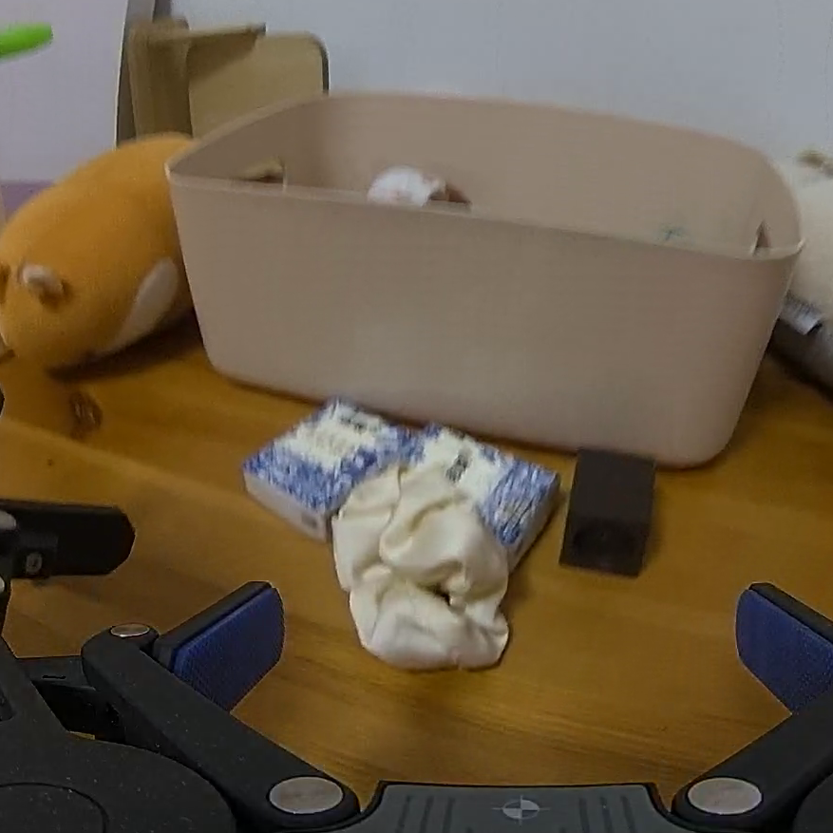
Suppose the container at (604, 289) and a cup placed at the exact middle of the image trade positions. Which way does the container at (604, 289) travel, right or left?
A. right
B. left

B

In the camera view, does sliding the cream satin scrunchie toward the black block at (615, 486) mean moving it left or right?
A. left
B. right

B

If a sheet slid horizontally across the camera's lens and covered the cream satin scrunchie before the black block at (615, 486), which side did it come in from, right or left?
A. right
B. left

B

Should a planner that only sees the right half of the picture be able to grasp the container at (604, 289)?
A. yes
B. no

A

